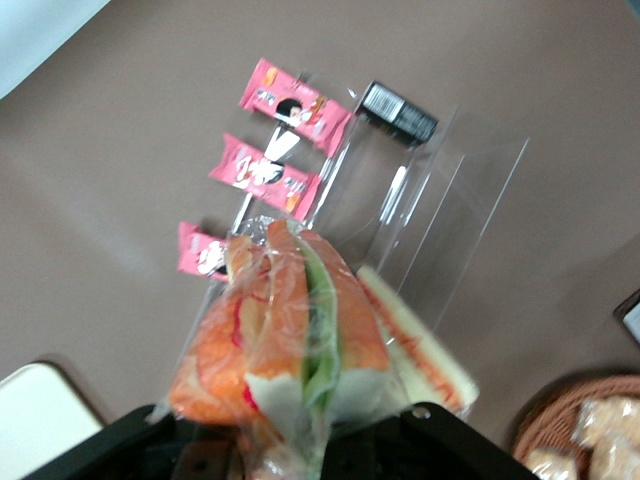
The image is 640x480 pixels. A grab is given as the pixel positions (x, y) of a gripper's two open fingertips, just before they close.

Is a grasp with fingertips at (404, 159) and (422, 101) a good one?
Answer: Yes

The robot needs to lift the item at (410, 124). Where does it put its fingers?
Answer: [[380, 146], [408, 92]]

